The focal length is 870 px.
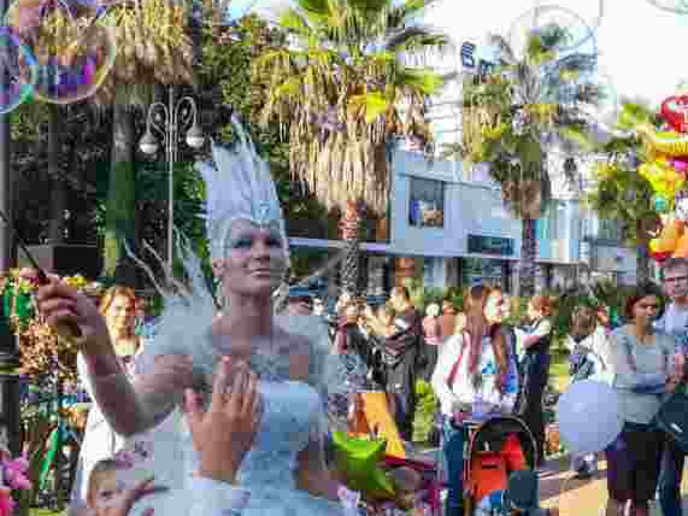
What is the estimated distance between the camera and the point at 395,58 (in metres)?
18.8

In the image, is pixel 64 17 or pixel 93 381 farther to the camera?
pixel 64 17

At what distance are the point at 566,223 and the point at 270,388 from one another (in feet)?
142

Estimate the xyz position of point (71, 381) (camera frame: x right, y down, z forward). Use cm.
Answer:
(-231, 105, 729)

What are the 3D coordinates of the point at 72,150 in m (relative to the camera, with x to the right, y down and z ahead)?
(-7.97, -3.16, 25.53)

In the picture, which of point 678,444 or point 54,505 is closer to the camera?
point 678,444

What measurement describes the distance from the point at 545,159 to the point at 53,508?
1883 cm

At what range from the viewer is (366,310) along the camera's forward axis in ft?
36.5

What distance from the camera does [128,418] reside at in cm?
225

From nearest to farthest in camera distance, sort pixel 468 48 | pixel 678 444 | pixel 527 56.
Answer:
pixel 678 444 → pixel 527 56 → pixel 468 48

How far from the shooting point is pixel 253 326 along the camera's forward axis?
2.72 m

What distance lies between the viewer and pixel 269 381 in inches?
103

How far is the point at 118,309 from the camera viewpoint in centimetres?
590

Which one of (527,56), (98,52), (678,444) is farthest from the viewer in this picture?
(527,56)

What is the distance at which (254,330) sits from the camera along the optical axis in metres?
2.72

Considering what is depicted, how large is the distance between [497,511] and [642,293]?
74.0 inches

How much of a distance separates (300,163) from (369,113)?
197 cm

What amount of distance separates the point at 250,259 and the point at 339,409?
0.66 metres

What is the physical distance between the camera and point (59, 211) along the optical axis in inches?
950

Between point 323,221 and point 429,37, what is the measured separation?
11814 mm

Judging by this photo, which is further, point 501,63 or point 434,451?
point 501,63

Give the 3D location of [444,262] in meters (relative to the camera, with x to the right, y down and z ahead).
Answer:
(4.35, 0.20, 38.40)

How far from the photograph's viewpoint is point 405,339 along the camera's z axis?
9998 mm
